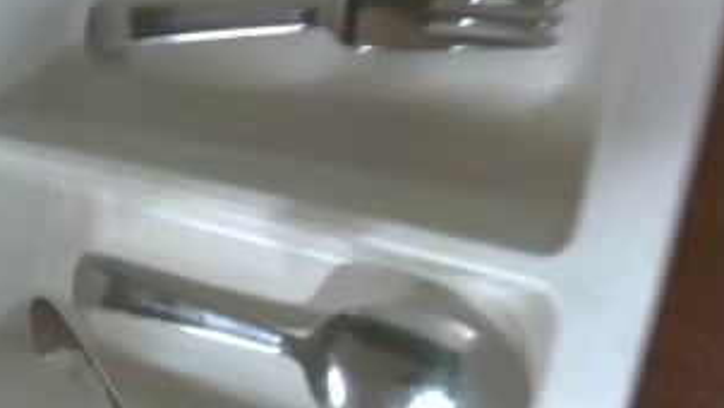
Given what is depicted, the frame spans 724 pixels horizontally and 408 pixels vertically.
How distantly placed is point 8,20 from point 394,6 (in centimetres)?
16.5

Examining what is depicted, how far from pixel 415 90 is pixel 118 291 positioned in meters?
0.14

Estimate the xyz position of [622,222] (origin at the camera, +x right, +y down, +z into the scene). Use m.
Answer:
(0.051, 0.004, 0.161)

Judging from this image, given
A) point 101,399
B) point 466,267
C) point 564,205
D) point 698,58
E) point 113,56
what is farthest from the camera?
point 113,56

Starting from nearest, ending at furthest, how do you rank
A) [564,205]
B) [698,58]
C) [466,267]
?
[698,58] → [466,267] → [564,205]

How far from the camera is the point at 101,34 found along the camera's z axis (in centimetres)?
30.8

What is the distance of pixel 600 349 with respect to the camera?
0.528 ft

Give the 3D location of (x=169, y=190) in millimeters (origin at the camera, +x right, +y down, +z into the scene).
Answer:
(-60, -4, 238)

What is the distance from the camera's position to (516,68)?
0.733 feet

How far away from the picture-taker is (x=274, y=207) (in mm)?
216

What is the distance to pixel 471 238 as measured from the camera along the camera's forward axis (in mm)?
185

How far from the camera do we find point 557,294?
167 millimetres

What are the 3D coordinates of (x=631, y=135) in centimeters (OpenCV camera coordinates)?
(5.3, -1.3, 16.2)

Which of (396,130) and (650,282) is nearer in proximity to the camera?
(650,282)

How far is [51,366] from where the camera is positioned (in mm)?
304

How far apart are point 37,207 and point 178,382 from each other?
0.10m

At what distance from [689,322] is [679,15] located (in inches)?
3.12

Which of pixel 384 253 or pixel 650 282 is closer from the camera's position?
pixel 650 282

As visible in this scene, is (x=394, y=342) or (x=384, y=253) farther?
(x=394, y=342)

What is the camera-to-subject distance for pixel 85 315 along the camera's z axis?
1.009 feet

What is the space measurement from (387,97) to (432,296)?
0.205 ft

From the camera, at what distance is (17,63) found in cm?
30.5

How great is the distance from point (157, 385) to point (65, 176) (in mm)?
85
